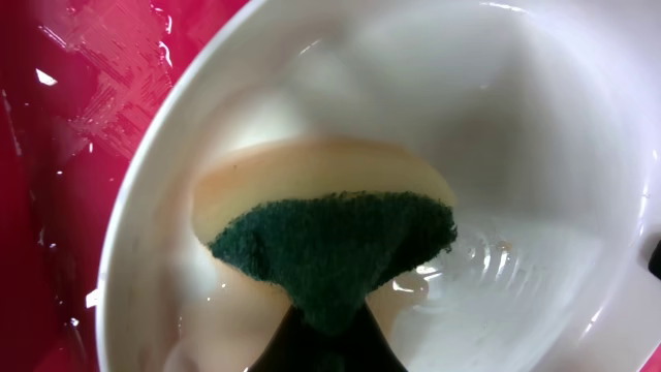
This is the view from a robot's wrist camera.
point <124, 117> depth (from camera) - 7.2 cm
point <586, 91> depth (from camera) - 9.6 cm
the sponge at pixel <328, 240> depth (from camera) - 7.3 cm
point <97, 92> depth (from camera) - 6.9 cm
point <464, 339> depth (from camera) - 12.1 cm
